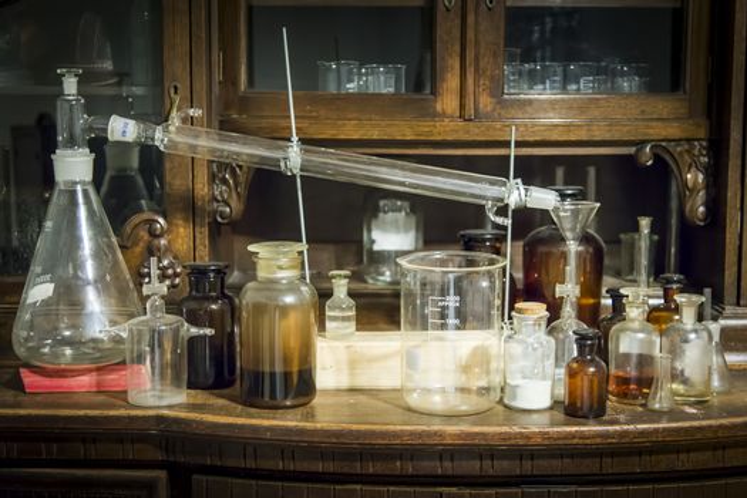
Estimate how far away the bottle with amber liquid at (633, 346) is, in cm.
168.8
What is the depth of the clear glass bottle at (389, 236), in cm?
219.1
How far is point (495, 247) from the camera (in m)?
1.91
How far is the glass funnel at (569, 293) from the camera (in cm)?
173.9
